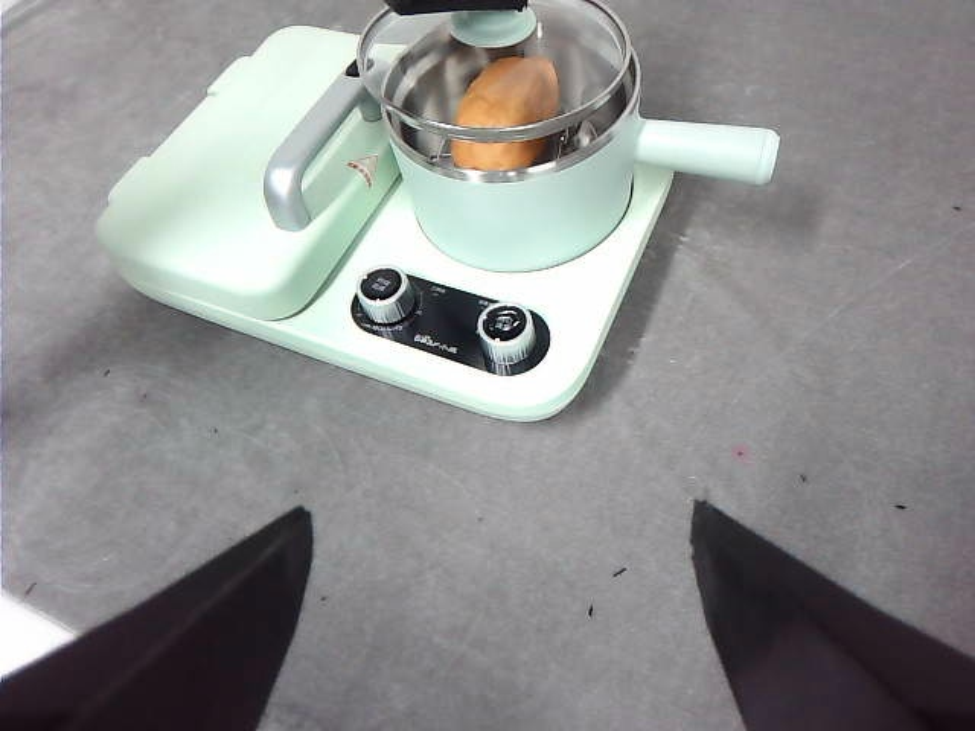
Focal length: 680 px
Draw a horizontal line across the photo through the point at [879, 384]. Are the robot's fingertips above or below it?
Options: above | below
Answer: below
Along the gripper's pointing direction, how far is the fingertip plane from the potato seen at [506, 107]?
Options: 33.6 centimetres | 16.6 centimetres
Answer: 33.6 centimetres
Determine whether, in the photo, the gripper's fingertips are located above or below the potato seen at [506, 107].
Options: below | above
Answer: below
